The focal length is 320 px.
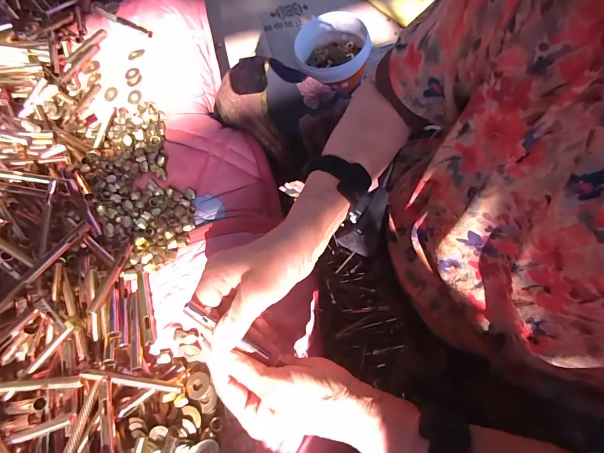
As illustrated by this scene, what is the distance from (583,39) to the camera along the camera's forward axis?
176mm

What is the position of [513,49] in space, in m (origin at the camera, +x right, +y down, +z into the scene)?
(0.129, -0.109, 0.199)

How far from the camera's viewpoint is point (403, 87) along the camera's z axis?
0.30 m

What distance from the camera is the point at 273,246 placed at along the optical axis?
0.850ft

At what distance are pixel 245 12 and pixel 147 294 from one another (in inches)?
51.69

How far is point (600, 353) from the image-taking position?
0.21 m

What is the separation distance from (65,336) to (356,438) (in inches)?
11.74

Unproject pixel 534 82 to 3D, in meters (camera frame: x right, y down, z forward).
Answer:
(0.144, -0.090, 0.202)

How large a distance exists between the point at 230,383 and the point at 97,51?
1.889 ft

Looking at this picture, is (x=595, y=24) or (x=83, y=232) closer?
(x=595, y=24)

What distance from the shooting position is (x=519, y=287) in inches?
10.30

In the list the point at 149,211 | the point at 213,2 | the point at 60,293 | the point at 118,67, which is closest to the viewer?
the point at 60,293

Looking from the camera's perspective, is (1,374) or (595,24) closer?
(595,24)

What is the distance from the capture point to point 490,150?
24.7 cm

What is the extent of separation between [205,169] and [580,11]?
0.36 m

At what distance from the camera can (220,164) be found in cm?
40.7

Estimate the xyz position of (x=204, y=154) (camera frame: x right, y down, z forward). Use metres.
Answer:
(-0.128, -0.094, 0.408)

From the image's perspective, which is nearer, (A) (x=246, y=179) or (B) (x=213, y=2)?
(A) (x=246, y=179)

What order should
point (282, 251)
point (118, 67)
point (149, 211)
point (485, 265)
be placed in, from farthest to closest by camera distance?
1. point (118, 67)
2. point (149, 211)
3. point (485, 265)
4. point (282, 251)

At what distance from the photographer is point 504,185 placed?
23.8 cm

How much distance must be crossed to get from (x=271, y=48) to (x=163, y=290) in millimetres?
1079

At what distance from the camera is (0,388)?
0.30 m

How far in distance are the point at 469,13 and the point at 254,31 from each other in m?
1.23
